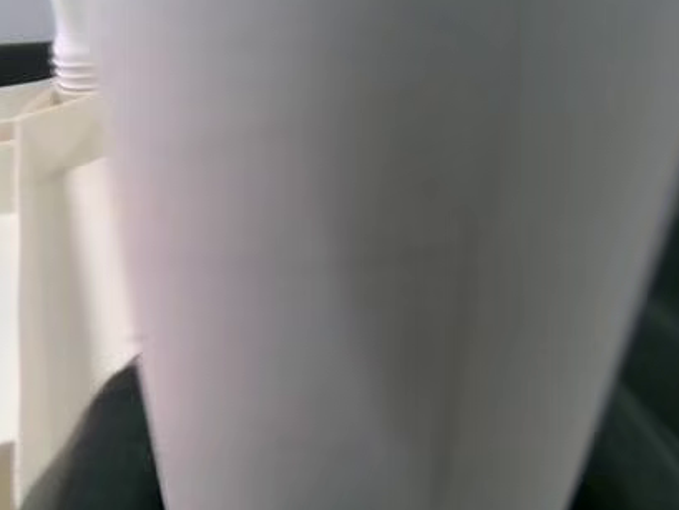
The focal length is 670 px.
The estimated depth of the spot at pixel (42, 480) from the camera is 2.4 inches.
In this image, the depth of the spot at pixel (427, 32) is roughly 1.8 inches.
The distance between the camera and the spot at pixel (195, 243) comes out to 2.1 inches.
From the camera, the spot at pixel (58, 108) is more distant than the spot at pixel (138, 485) by 10.5 inches.
